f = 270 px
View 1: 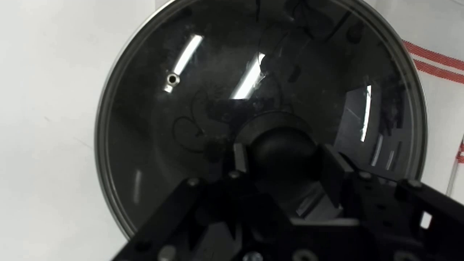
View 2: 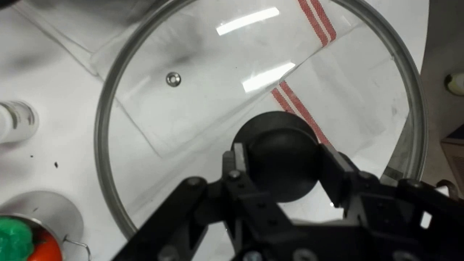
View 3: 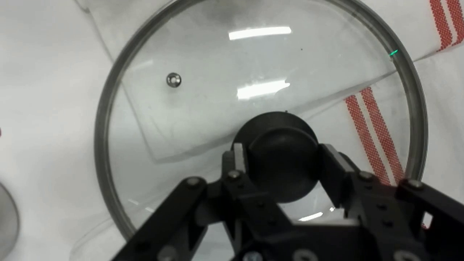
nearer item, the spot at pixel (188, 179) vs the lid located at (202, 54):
spot at pixel (188, 179)
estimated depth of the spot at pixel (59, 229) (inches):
8.2
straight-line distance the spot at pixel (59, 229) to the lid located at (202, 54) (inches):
7.0
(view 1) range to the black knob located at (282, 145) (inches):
6.1
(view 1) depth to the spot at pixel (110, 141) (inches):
7.8
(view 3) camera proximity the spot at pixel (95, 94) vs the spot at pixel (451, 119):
spot at pixel (95, 94)
